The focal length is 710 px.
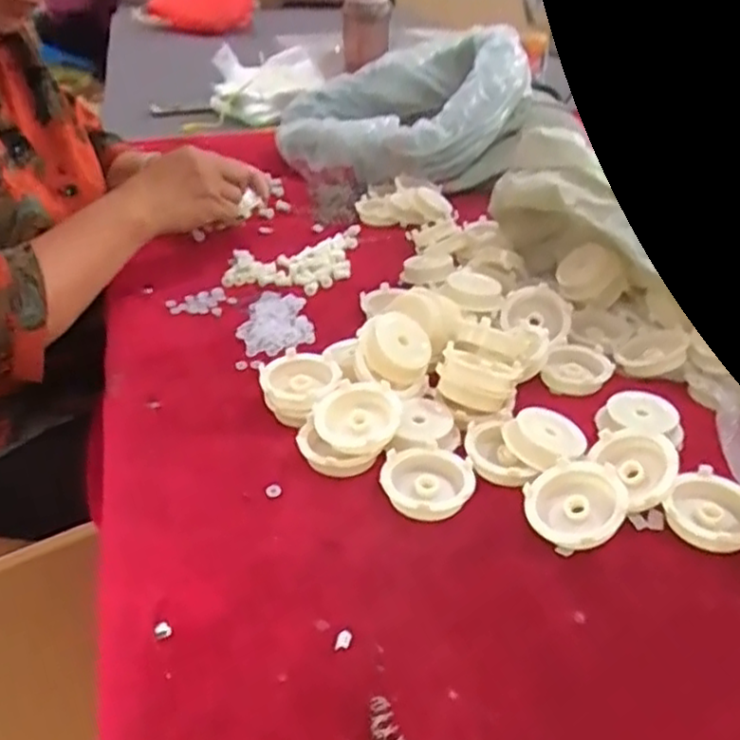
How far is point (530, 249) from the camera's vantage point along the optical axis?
0.74 m

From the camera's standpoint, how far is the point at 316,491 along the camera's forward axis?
458 millimetres

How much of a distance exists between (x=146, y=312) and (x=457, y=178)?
0.46 meters

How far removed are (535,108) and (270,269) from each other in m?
0.53

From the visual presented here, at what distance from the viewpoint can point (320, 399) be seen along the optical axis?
0.50m

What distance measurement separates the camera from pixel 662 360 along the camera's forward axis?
0.55m

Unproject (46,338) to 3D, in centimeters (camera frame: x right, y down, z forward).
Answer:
(-27.8, -2.7, 61.1)

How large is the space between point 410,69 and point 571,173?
0.53 m

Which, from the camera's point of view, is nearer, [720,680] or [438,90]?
[720,680]

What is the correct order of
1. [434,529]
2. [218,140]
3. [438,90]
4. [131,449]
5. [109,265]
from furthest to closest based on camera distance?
[218,140] → [438,90] → [109,265] → [131,449] → [434,529]

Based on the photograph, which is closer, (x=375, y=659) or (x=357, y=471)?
(x=375, y=659)

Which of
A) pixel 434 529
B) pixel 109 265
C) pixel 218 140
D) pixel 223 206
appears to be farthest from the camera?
pixel 218 140

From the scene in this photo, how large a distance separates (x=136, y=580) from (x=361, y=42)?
1.07m

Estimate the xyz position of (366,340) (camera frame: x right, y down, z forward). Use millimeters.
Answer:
(-2, -22, 528)

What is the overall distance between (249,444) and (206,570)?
0.11 metres

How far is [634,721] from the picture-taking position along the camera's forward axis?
13.12 inches

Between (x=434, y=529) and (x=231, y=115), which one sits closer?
(x=434, y=529)

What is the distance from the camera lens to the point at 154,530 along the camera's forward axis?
16.87 inches

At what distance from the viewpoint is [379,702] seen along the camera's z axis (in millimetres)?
329

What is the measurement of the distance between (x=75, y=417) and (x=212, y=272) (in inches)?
8.72

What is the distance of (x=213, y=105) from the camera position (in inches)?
52.44

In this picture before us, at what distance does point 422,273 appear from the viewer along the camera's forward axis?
70.2 cm

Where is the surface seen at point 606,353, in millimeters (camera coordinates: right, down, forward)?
(196, -14, 588)
